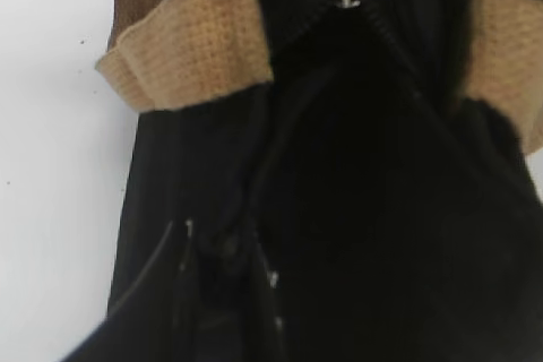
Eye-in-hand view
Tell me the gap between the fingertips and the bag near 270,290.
3.3 centimeters
